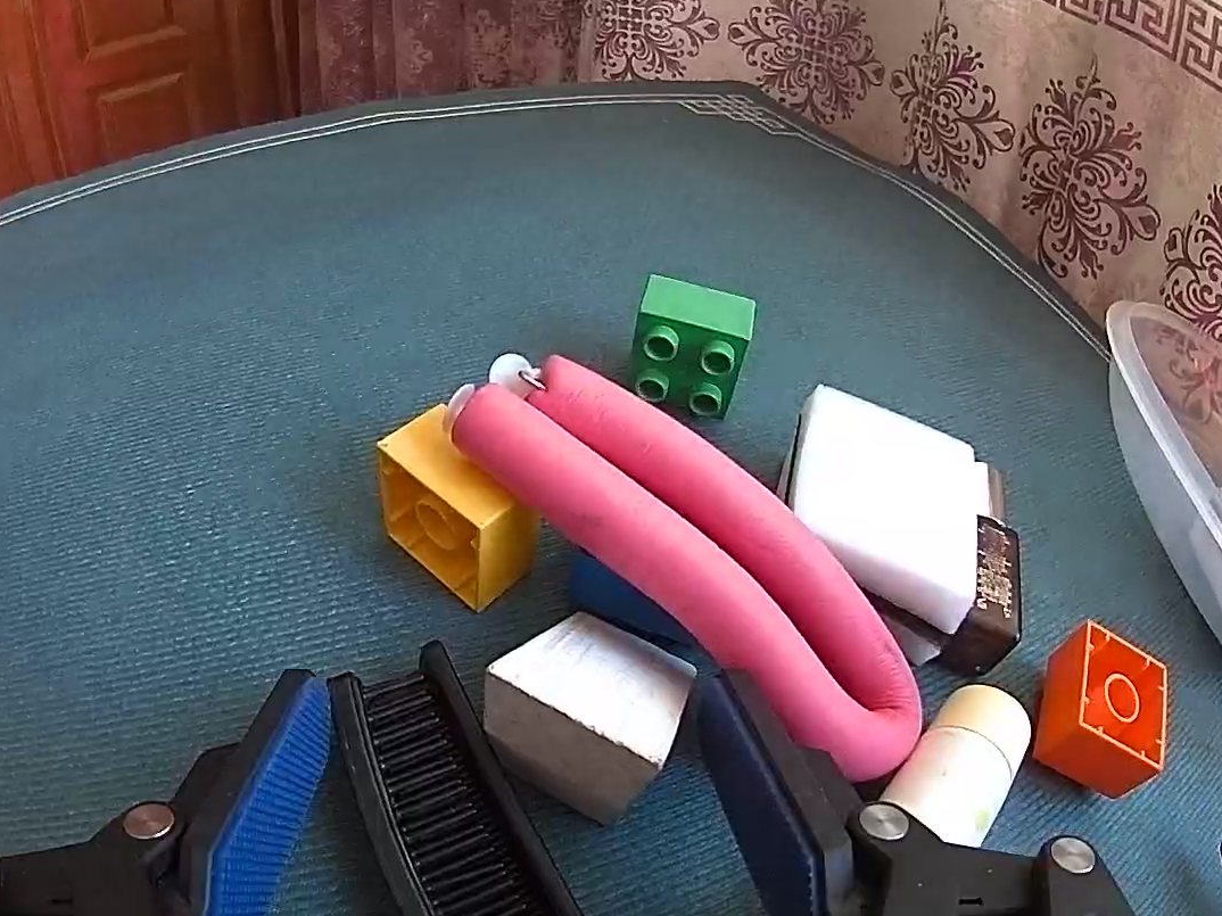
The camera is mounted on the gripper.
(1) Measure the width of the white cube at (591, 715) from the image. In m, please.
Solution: Around 0.032 m across.
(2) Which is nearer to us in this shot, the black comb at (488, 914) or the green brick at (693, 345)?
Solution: The black comb is the nearer one.
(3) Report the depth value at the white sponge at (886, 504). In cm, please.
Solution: Looks like 14.2 cm.
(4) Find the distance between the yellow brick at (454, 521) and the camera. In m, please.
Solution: It's roughly 0.142 m from the lens.
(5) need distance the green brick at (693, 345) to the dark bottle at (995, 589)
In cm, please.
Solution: Roughly 10.2 cm.
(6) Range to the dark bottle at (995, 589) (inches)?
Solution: Somewhere near 5.4 in.
